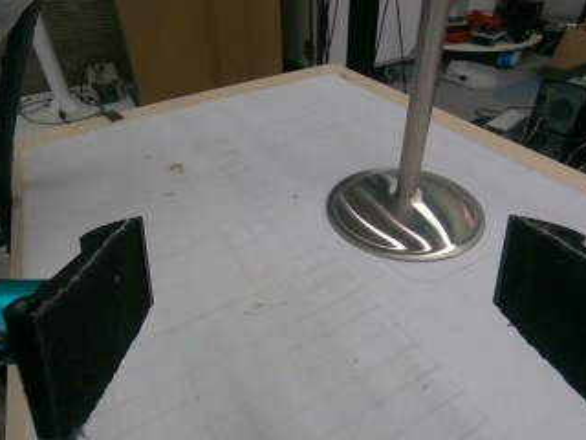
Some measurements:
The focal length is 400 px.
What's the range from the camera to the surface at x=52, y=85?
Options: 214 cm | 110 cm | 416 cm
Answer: 214 cm
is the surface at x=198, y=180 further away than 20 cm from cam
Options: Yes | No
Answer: Yes
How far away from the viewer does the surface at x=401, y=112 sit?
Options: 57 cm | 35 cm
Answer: 57 cm
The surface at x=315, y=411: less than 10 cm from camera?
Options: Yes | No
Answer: No
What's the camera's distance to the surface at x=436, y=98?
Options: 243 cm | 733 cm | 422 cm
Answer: 243 cm
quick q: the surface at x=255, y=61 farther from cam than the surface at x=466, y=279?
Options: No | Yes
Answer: Yes
